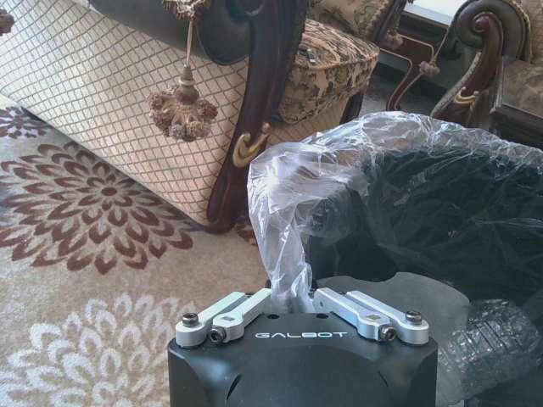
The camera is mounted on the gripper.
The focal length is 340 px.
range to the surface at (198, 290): 75cm.
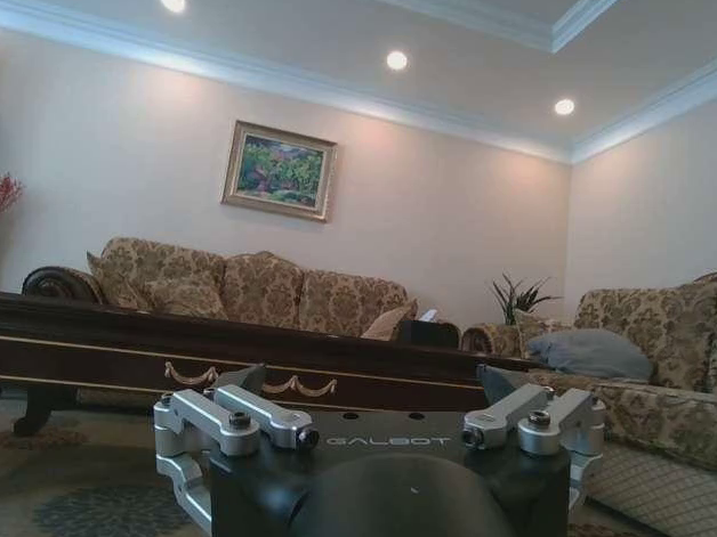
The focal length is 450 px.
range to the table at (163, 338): 112cm.
